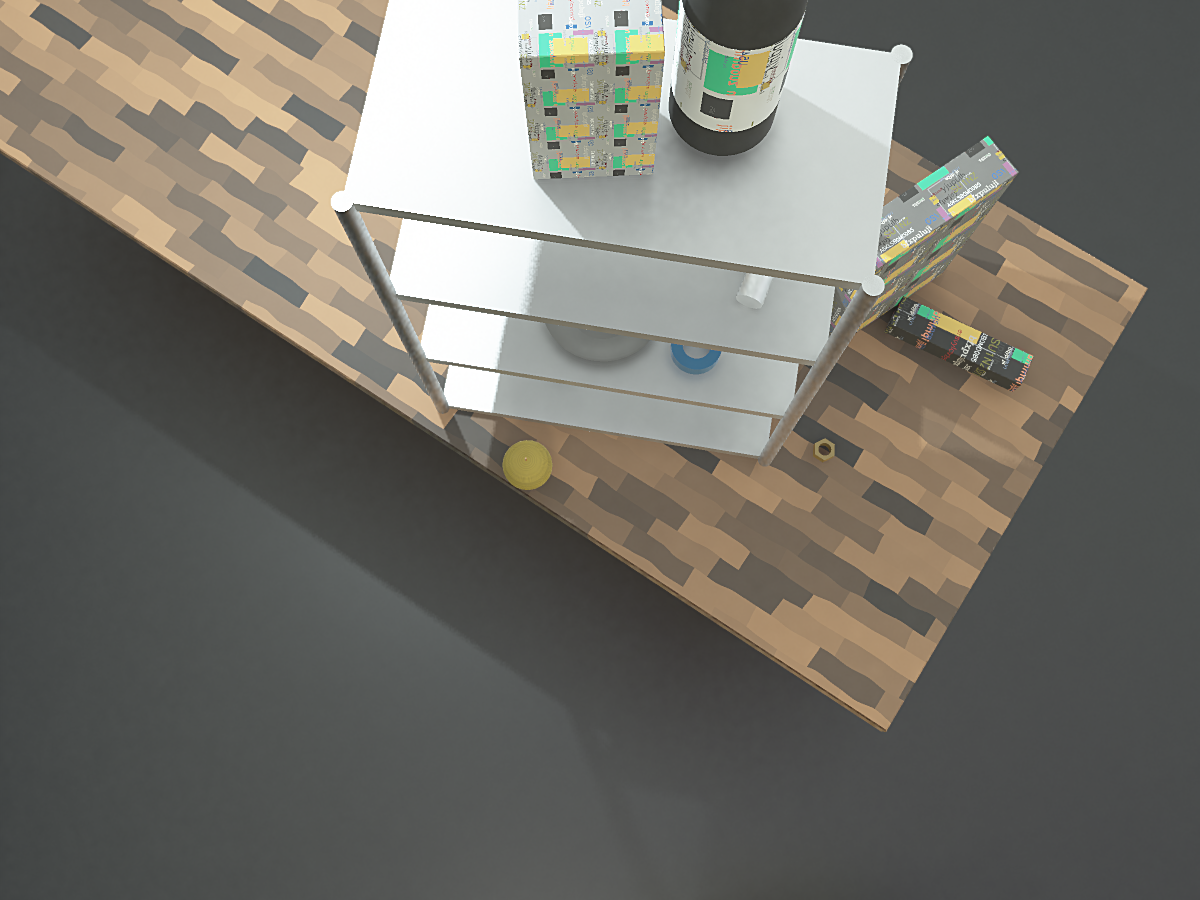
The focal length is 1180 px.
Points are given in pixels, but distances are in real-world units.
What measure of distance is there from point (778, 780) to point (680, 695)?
0.224 m

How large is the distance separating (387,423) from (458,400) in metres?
0.698

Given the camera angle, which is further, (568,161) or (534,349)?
(534,349)

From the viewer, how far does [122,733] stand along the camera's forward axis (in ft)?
6.880

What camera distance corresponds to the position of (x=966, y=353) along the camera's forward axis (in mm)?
1555

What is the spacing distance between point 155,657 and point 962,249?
5.031 feet

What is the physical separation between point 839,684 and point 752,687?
636mm

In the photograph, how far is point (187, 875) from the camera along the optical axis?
204.3cm

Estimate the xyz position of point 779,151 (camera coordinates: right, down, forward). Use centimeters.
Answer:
(14.7, -24.4, 96.7)

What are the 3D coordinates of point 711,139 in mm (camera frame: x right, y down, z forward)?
(89, -247, 942)

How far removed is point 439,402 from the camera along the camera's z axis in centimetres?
152.0

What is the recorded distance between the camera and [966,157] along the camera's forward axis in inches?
52.16

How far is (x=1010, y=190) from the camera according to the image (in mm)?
2334

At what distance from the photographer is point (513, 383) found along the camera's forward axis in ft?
5.139

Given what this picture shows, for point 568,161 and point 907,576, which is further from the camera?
point 907,576

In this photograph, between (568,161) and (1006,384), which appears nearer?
(568,161)

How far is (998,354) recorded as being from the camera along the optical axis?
5.102ft
